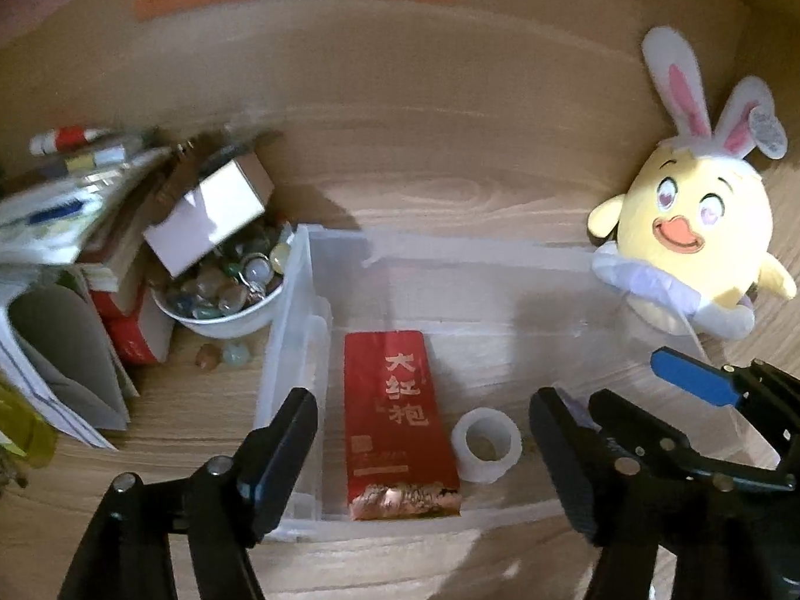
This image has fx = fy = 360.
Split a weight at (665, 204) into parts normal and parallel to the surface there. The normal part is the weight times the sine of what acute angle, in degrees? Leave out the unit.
14
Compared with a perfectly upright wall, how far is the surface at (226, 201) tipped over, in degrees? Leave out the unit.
18
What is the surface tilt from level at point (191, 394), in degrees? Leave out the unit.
0
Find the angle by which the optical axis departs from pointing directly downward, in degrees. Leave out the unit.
43
